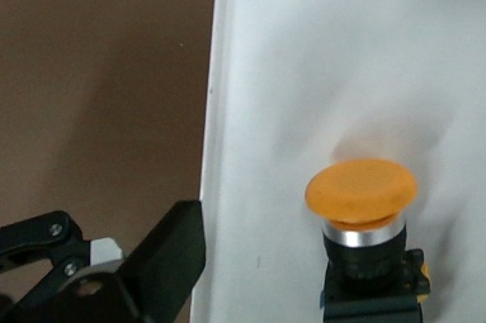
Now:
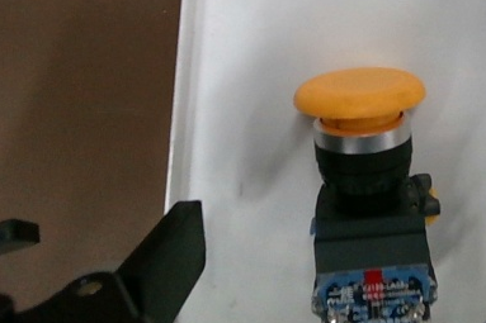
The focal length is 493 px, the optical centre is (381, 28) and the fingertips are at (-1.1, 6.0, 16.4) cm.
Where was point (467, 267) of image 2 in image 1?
[457, 322]
